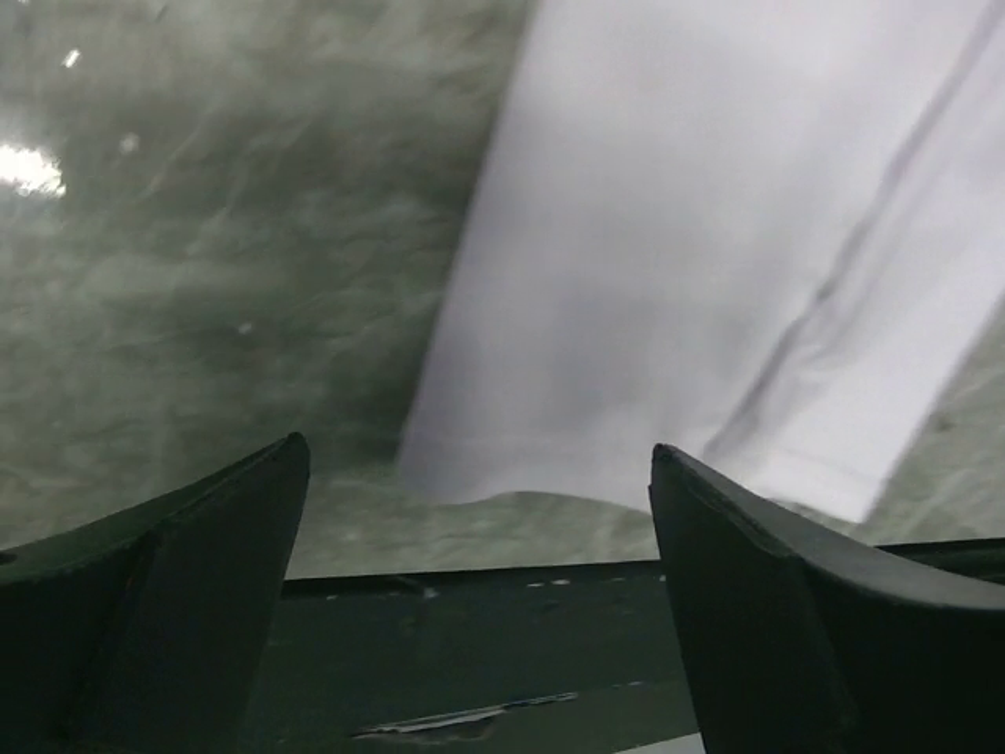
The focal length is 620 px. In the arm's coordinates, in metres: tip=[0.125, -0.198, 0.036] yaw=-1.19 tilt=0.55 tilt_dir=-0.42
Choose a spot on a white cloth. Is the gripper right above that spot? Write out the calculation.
White cloth: at (730, 255)
Spot straight below the gripper: (438, 397)
Error right in the image ≈ 0.092 m
Error up in the image ≈ 0.032 m
Image right, in the arm's axes = (cos(yaw), sin(yaw)) = (cos(-1.19), sin(-1.19)) = (0.372, -0.928)
Image up, in the arm's axes = (-sin(yaw), cos(yaw)) = (0.928, 0.372)
Move = error right · image right + error up · image up = 0.092 · (0.372, -0.928) + 0.032 · (0.928, 0.372) = (0.064, -0.073) m
Goal = tip + move = (0.125, -0.198) + (0.064, -0.073) = (0.189, -0.271) m
Length of the move = √(0.064² + (-0.073)²) = 0.097 m
Lined up (within 0.02 m)? 0.097 ≥ 0.02, so no
